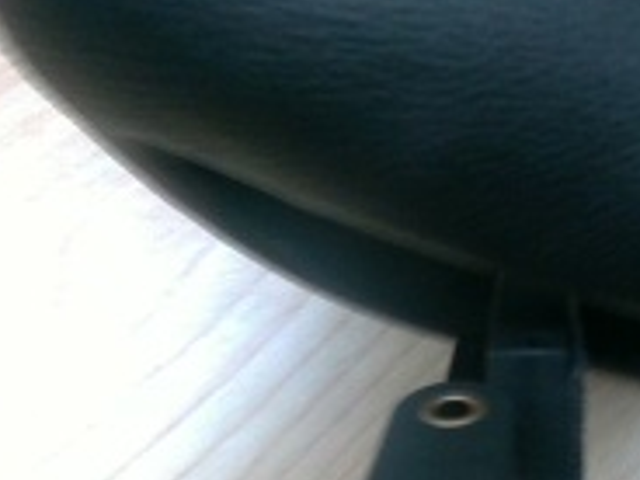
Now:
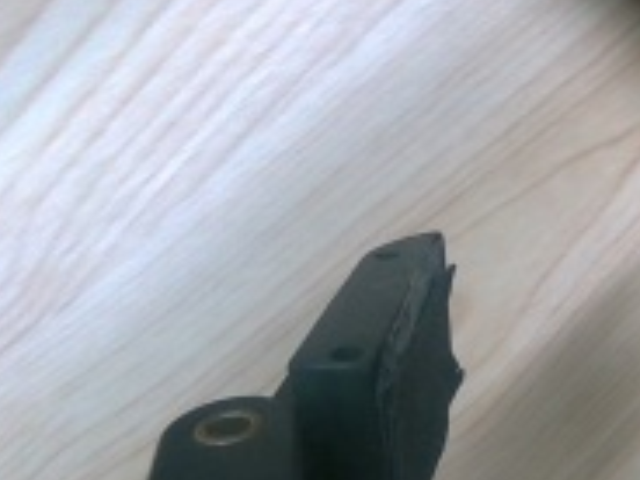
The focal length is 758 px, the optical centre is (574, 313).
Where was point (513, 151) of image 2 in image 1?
out of view
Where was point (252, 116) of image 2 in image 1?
hidden
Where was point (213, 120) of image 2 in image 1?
hidden
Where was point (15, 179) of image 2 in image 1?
[270, 445]
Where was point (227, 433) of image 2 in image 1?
on the gripper
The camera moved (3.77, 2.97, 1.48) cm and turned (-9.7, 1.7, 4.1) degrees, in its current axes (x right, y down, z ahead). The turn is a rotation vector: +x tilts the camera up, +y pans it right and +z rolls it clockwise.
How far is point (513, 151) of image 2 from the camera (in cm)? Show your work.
Match in image 1: out of view, so can't triangulate
Depth ≈ 14.3 cm
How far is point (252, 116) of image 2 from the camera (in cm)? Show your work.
Match in image 1: hidden, so can't triangulate
Depth ≈ 14.0 cm
